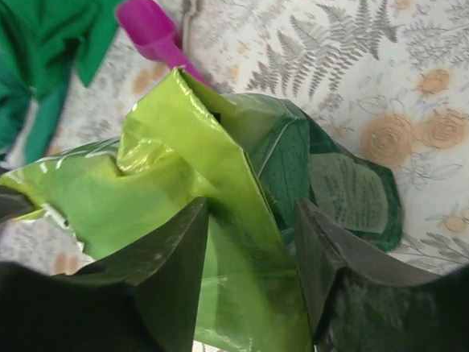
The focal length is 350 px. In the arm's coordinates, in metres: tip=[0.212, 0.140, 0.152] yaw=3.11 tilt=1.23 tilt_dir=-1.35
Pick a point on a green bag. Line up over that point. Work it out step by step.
Green bag: pixel (200, 138)
Spot straight below the gripper: (250, 205)
Gap right in the picture ≈ 0.012 m (measured in the arm's xy plane; from this camera angle, the point appears left of the landing spot)
Gap up in the picture ≈ 0.015 m
Picture right, in the arm's axes = (cos(yaw), sin(yaw)) = (cos(3.11), sin(3.11)) = (-1.000, 0.032)
Picture up, in the arm's axes = (-sin(yaw), cos(yaw)) = (-0.032, -1.000)
Move = gap right × picture right + gap up × picture up = 0.012 × (-1.000, 0.032) + 0.015 × (-0.032, -1.000) = (-0.012, -0.015) m
Goal = tip + move = (0.212, 0.140) + (-0.012, -0.015) = (0.200, 0.125) m
Distance to move = √((-0.012)² + (-0.015)²) = 0.019 m
Lined up before moving (within 0.02 m)? 0.019 < 0.02, so yes
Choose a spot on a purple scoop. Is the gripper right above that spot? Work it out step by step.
Purple scoop: pixel (148, 26)
Spot straight below the gripper: (250, 205)
Gap right in the picture ≈ -0.254 m
Gap up in the picture ≈ 0.274 m
Picture right, in the arm's axes = (cos(yaw), sin(yaw)) = (cos(3.11), sin(3.11)) = (-1.000, 0.032)
Picture up, in the arm's axes = (-sin(yaw), cos(yaw)) = (-0.032, -1.000)
Move = gap right × picture right + gap up × picture up = -0.254 × (-1.000, 0.032) + 0.274 × (-0.032, -1.000) = (0.245, -0.282) m
Goal = tip + move = (0.212, 0.140) + (0.245, -0.282) = (0.457, -0.142) m
Distance to move = √(0.245² + (-0.282)²) = 0.374 m
Lined up (within 0.02 m)? 0.374 ≥ 0.02, so no
